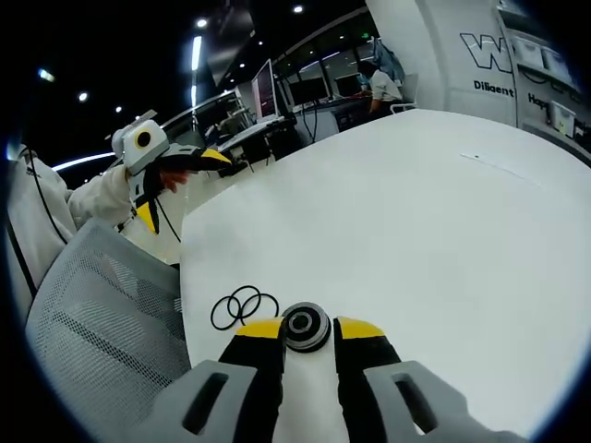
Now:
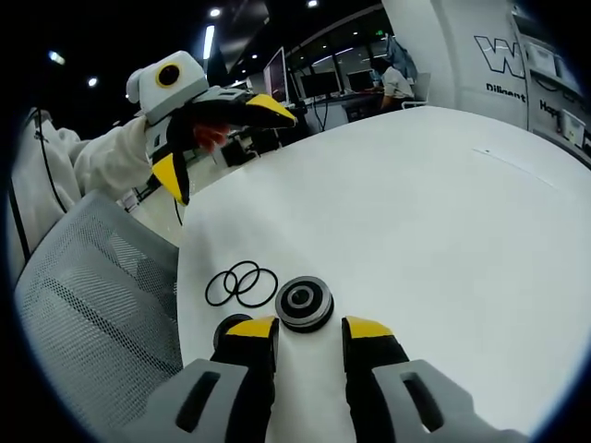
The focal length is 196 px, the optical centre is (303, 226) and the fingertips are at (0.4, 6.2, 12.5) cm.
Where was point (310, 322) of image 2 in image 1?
[310, 344]
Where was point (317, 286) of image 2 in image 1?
[315, 312]
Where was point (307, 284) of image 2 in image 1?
[305, 310]
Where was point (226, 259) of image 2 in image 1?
[227, 282]
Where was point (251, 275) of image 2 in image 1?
[253, 300]
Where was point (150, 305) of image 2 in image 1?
[158, 329]
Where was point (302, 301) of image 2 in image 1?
[302, 326]
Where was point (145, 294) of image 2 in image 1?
[152, 320]
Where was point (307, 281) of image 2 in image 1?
[306, 306]
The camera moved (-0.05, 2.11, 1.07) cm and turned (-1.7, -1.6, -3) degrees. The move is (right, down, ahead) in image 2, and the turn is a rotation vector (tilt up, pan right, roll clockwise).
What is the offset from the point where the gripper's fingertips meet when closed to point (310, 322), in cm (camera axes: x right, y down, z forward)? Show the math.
Match in image 1: (310, 344)
Lens distortion: too large to triangulate
Depth by eye ≈ 12.3 cm
Right of the camera ≈ 0.4 cm
Down from the camera ≈ 6.5 cm
From the fingertips = (right, down, depth) − fingertips = (0.4, 6.5, 12.3) − (0.4, 6.2, 12.5) = (0.0, 0.3, -0.2) cm
Between the fingers? yes
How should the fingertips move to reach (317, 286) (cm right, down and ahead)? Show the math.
Match in image 1: (315, 312)
Lens distortion: too large to triangulate
Depth by eye ≈ 13.9 cm
Right of the camera = (x − centre x) × depth ÷ focal length = (317 − 303) × 13.9 ÷ 196 = 1.0 cm
Down from the camera = (y − centre y) × depth ÷ focal length = (286 − 226) × 13.9 ÷ 196 = 4.3 cm
From the fingertips = (right, down, depth) − fingertips = (1.0, 4.3, 13.9) − (0.4, 6.2, 12.5) = (0.6, -1.9, 1.4) cm
Between the fingers? maybe
